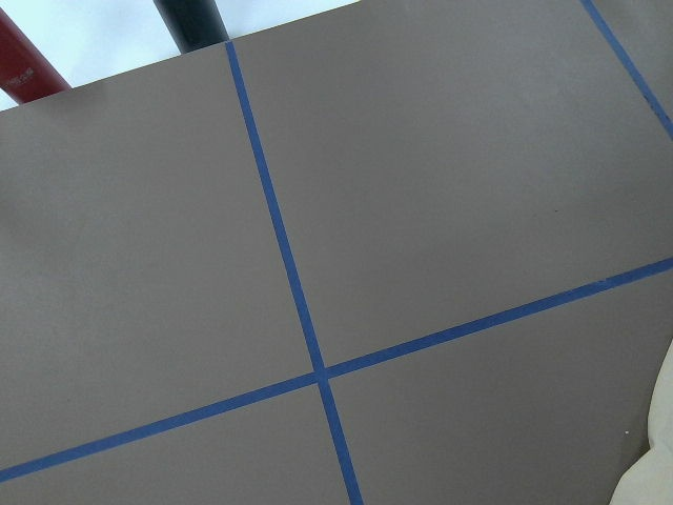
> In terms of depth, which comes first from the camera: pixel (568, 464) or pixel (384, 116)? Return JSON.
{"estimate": "pixel (568, 464)"}
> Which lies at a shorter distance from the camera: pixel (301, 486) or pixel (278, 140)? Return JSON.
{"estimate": "pixel (301, 486)"}
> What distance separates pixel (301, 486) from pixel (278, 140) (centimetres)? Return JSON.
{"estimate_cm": 33.6}
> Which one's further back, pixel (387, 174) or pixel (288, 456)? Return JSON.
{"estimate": "pixel (387, 174)"}
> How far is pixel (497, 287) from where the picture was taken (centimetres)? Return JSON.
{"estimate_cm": 44.6}
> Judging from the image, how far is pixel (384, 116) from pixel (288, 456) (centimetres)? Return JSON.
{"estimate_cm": 34.6}
